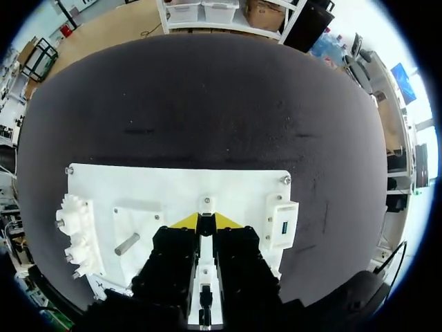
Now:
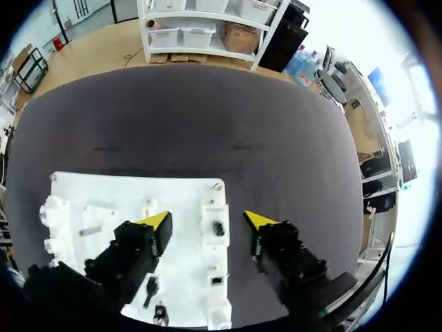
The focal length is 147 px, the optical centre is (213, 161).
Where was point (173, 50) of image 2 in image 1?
[194, 25]
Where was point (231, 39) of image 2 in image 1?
[255, 16]
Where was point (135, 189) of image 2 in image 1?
[187, 185]
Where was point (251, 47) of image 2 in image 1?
[276, 25]
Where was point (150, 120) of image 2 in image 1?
[199, 95]
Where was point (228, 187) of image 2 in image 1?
[292, 179]
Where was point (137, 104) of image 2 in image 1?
[179, 75]
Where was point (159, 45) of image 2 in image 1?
[178, 20]
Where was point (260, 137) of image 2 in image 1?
[319, 125]
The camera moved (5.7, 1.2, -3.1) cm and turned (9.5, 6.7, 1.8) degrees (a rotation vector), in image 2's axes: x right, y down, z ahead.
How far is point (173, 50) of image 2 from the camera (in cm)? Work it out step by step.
In image 1: (194, 25)
Lens distortion: too large to triangulate
Estimated depth ≈ 98.6 cm
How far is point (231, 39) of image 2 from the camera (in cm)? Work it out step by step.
In image 1: (255, 16)
Lens distortion: too large to triangulate
Estimated depth ≈ 94.8 cm
